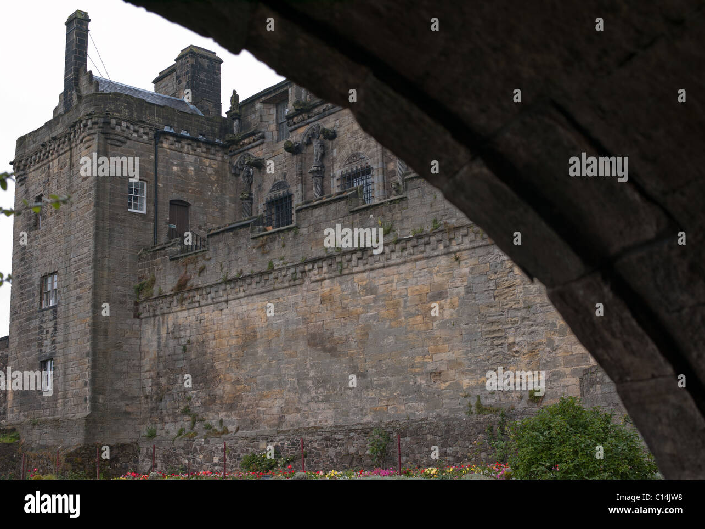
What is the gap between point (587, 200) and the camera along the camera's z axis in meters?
3.48

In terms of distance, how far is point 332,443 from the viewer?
2023 cm

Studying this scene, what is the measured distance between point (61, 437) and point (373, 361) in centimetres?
1174

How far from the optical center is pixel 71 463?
24.7 metres

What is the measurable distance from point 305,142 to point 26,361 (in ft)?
41.0

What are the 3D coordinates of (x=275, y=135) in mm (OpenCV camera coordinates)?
(-2852, -4763, 30159)

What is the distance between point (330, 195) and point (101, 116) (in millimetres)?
10231

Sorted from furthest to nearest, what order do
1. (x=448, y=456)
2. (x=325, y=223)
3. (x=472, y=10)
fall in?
(x=325, y=223), (x=448, y=456), (x=472, y=10)

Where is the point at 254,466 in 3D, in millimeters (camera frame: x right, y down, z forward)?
(-2584, 5335, 21643)

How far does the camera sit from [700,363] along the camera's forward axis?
3.48 meters

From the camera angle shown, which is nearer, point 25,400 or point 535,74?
point 535,74

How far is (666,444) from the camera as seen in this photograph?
12.1ft

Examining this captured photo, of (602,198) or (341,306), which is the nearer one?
(602,198)

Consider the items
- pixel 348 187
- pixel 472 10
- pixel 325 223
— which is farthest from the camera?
pixel 348 187

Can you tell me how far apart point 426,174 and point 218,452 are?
20617 millimetres

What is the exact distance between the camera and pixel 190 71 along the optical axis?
32.9m

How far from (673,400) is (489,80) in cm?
162

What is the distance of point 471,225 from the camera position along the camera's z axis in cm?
1848

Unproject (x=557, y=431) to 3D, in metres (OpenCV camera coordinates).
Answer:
(2.88, 2.35, 11.50)

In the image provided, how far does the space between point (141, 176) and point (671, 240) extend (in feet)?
86.1

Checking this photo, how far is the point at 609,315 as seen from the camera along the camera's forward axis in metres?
3.67

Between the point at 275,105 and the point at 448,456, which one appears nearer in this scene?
the point at 448,456

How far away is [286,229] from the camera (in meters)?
22.7
